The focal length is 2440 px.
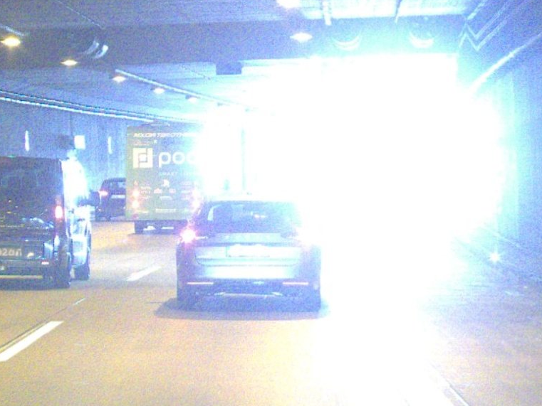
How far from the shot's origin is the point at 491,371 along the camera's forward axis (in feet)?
65.6

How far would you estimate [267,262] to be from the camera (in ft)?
93.5

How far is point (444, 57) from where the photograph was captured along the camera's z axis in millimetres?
76529

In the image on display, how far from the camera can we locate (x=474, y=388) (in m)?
18.6

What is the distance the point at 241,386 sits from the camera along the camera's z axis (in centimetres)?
1873

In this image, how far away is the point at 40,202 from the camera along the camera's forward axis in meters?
34.4

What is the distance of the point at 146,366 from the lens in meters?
20.5

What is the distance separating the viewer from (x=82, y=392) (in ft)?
59.2

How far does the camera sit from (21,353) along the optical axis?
21994 mm

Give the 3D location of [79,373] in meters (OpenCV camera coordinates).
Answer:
(-1.54, 1.36, 19.52)
